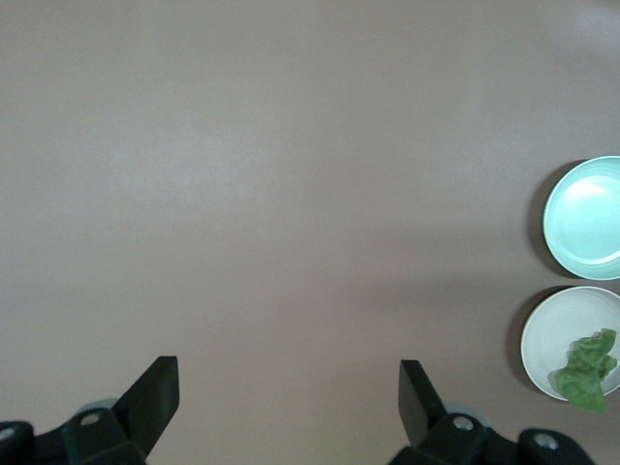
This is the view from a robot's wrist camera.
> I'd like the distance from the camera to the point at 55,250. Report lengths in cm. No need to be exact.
The camera is 63 cm from the point at 55,250.
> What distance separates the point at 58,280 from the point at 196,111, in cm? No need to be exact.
It's about 37 cm.
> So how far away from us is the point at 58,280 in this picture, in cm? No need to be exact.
Looks like 63 cm.
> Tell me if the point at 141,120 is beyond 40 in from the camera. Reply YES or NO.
NO.
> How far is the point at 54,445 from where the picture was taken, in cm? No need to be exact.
Somewhere near 10 cm.
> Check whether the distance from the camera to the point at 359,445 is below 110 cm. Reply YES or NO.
YES.
